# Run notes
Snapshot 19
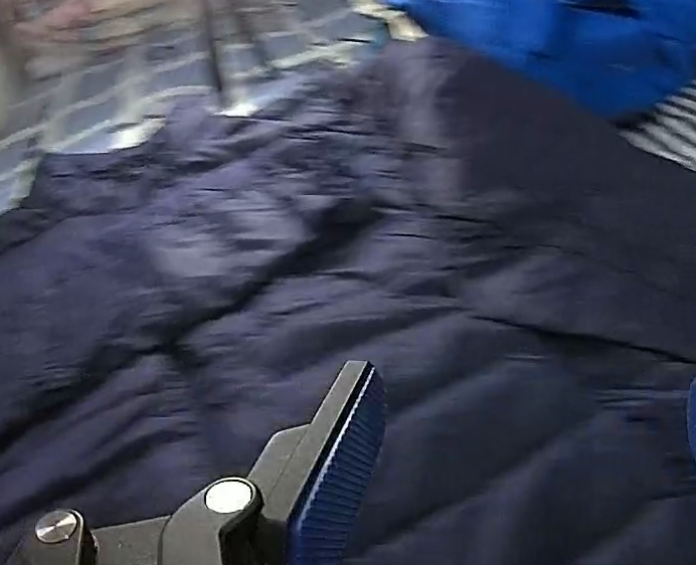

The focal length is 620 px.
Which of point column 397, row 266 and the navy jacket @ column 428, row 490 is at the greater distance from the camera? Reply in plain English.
Looks like point column 397, row 266.

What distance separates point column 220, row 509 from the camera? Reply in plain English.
Maybe 8.0 cm.

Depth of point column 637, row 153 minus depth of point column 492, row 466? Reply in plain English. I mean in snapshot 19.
I'd say 12.1 cm.

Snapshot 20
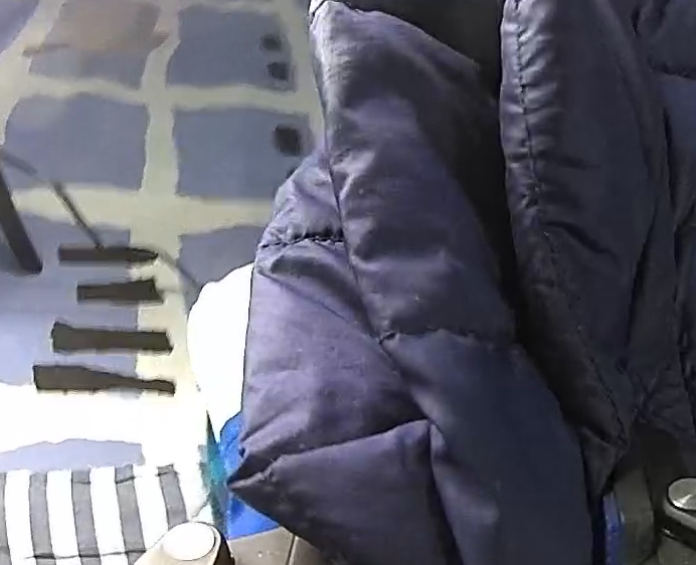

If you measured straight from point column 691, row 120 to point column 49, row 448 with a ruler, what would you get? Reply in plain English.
Close to 31.2 cm.

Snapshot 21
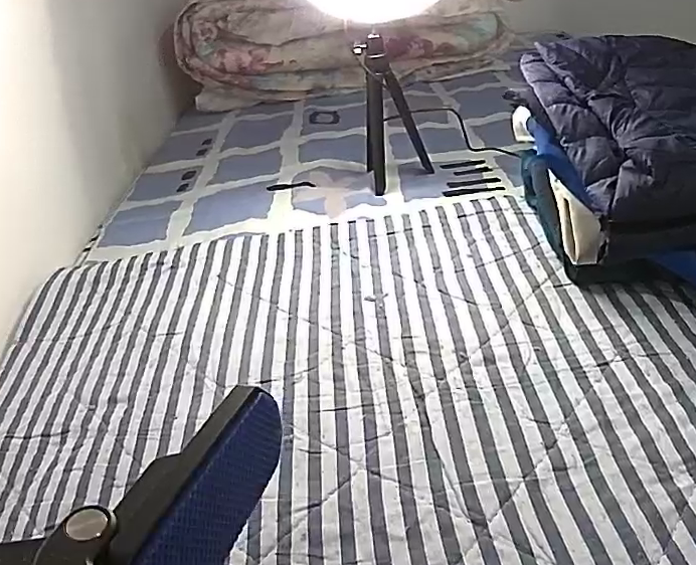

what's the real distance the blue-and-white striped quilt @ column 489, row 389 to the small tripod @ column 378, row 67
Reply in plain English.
Looks like 46.8 cm.

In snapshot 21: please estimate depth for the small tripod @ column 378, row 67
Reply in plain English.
The depth is 75.8 cm.

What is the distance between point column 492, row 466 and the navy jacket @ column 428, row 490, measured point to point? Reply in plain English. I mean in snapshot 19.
The distance is about 3.2 cm.

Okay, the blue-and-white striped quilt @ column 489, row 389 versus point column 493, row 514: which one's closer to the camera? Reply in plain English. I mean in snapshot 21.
Looks like point column 493, row 514.

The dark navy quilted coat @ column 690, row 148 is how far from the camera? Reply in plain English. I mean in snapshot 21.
The camera is 45.1 cm from the dark navy quilted coat @ column 690, row 148.

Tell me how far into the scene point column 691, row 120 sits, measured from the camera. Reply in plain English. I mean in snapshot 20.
About 14.7 cm.

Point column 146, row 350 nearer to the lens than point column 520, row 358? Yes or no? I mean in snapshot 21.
no

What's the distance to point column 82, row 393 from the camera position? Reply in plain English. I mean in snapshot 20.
Maybe 31.0 cm.

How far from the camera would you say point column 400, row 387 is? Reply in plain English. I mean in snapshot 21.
Estimated at 48.2 cm.

